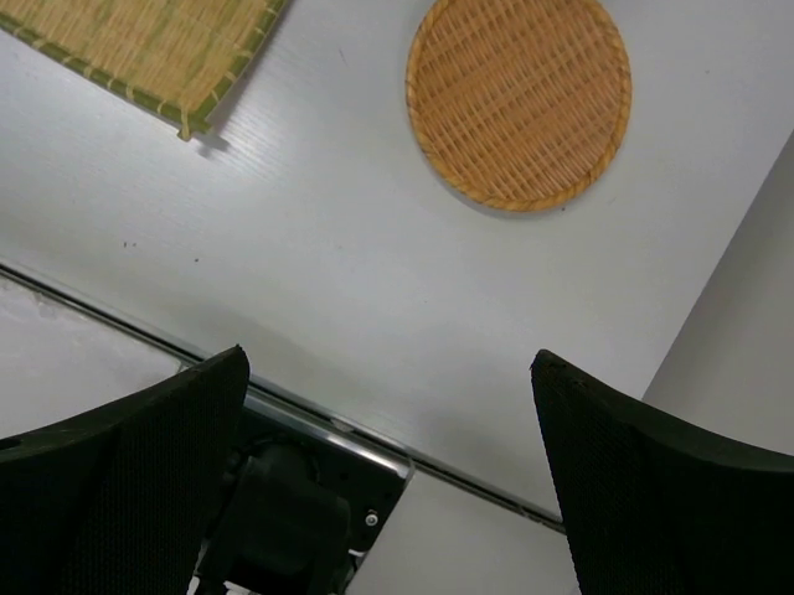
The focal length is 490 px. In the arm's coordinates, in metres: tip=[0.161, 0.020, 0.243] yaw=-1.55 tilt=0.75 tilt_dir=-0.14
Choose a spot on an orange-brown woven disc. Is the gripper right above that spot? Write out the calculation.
Orange-brown woven disc: pixel (519, 99)
Going straight down, the gripper lands at: (355, 279)
Error right in the image ≈ 0.126 m
Error up in the image ≈ 0.139 m
Image right, in the arm's axes = (cos(yaw), sin(yaw)) = (cos(-1.55), sin(-1.55)) = (0.021, -1.000)
Image up, in the arm's axes = (-sin(yaw), cos(yaw)) = (1.000, 0.021)
Move = error right × image right + error up × image up = 0.126 × (0.021, -1.000) + 0.139 × (1.000, 0.021) = (0.142, -0.123) m
Goal = tip + move = (0.161, 0.020) + (0.142, -0.123) = (0.303, -0.103) m
Distance to move = √(0.142² + (-0.123)²) = 0.188 m
Lined up (within 0.02 m)? 0.188 ≥ 0.02, so no
